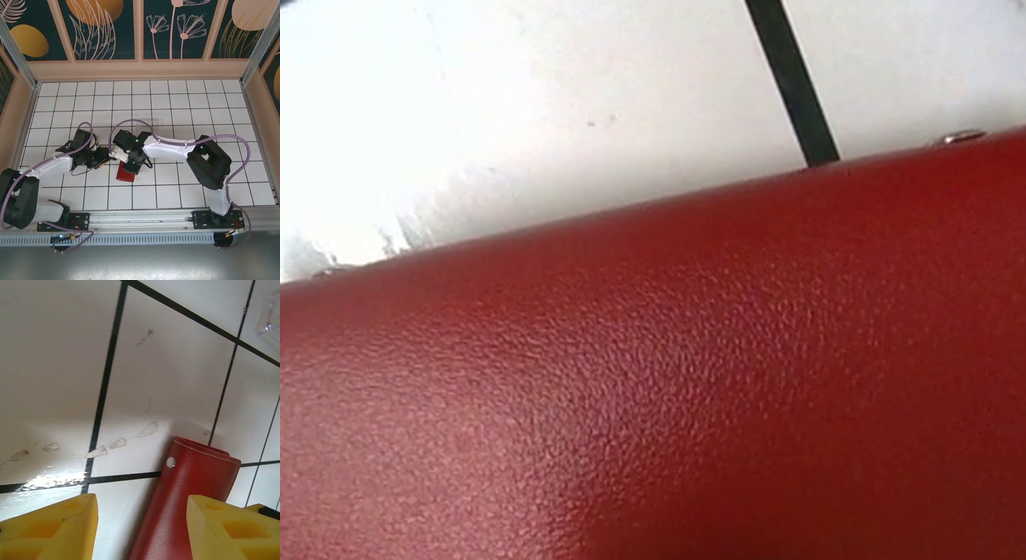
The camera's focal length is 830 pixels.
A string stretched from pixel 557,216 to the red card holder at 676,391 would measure 32 mm.
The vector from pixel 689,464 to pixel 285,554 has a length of 48 mm.
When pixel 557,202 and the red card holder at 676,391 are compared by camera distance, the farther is pixel 557,202.
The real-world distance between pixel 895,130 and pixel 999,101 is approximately 13 mm.
